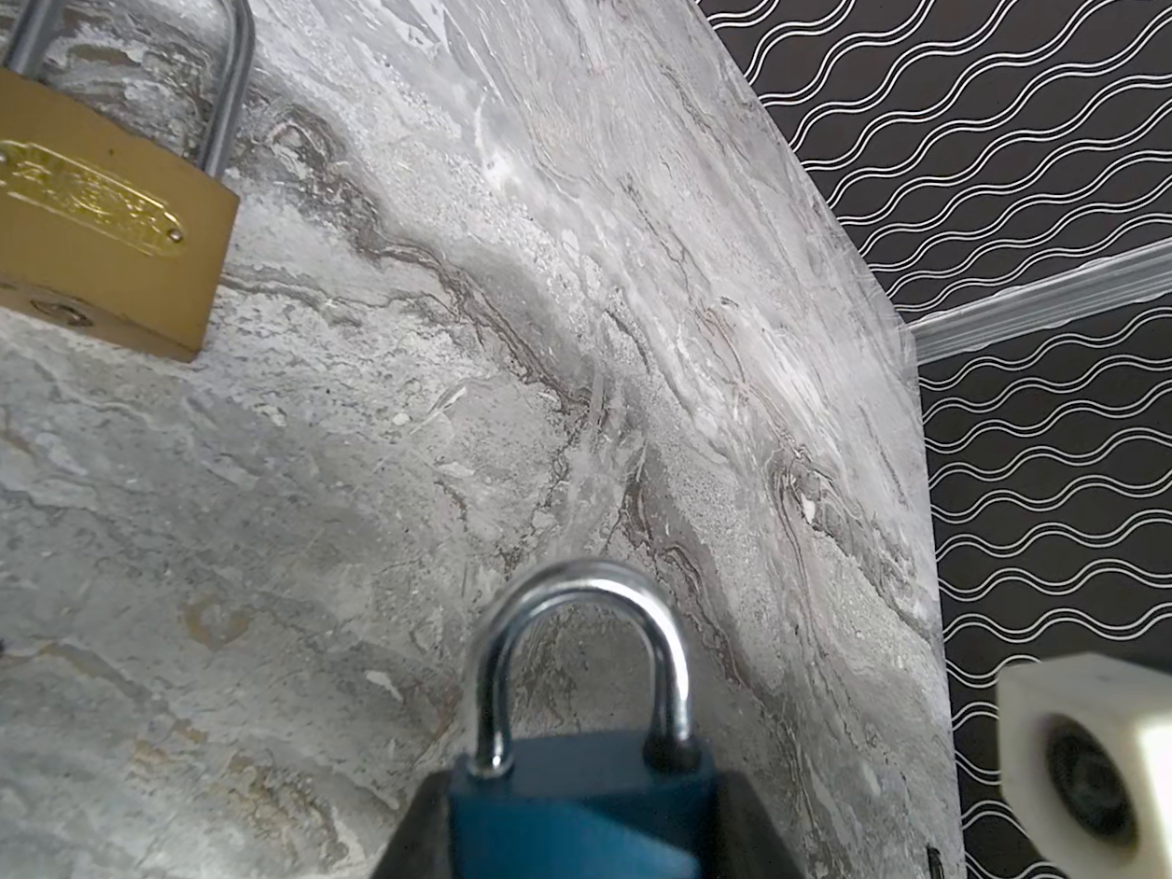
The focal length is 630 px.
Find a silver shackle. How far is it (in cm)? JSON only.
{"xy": [40, 15], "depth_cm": 14.8}
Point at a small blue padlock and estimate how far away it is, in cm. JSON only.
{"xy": [587, 820], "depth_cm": 8.0}
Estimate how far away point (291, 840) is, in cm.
16.2
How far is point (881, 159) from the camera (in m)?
0.597
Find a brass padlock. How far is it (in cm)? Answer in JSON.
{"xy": [40, 209], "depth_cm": 13.5}
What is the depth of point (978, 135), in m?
0.565
